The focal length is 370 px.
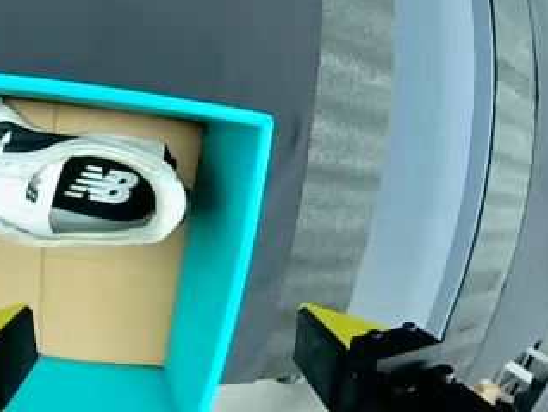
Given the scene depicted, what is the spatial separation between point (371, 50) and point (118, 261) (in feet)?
1.290

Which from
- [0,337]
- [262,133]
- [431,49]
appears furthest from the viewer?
[431,49]

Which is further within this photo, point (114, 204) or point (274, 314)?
point (274, 314)

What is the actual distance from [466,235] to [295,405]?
1340 millimetres

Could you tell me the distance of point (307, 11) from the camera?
0.378 meters

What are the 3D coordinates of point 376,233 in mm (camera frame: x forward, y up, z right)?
(897, -71, 262)

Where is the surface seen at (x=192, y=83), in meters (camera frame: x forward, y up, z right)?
(0.338, 0.121, -0.077)

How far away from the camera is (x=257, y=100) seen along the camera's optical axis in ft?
1.223

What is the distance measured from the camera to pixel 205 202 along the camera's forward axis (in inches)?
12.76

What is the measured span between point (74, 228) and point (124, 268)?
0.345ft

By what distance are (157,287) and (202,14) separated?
289mm

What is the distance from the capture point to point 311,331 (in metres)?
0.114

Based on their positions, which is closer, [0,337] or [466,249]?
[0,337]

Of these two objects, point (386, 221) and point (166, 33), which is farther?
point (386, 221)

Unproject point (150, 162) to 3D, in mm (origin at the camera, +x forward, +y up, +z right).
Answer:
(247, 30, -87)

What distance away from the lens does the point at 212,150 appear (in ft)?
1.062

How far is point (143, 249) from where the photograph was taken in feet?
1.152

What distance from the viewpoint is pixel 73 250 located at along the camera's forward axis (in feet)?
1.047

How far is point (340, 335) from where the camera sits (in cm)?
10.1

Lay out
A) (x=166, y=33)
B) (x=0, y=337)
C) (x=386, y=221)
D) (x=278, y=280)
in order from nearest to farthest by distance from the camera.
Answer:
(x=0, y=337) → (x=166, y=33) → (x=278, y=280) → (x=386, y=221)

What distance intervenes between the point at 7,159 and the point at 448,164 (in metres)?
0.754

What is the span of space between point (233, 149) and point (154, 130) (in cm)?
10.0

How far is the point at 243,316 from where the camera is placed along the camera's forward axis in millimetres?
430
